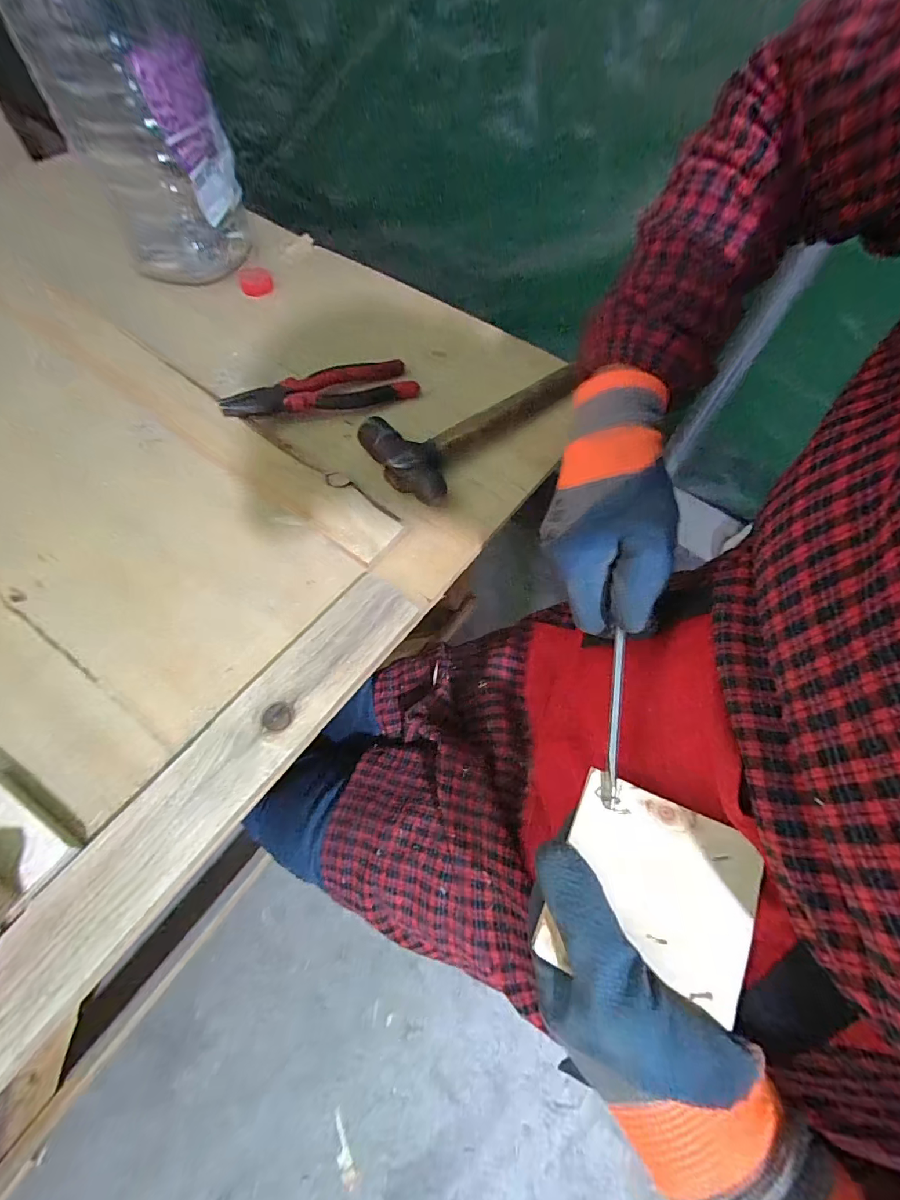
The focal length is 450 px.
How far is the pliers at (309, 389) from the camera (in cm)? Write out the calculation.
Opposite edges: (218, 403), (416, 382)
Actual size parallel to the image plane ~ 20.0 cm
Size in pixels = sqrt((416 - 218)**2 + (403 - 382)**2) = 199 px
Depth = focal length * actual size / size in pixels = 450 * 20.0 / 199 = 45.2 cm
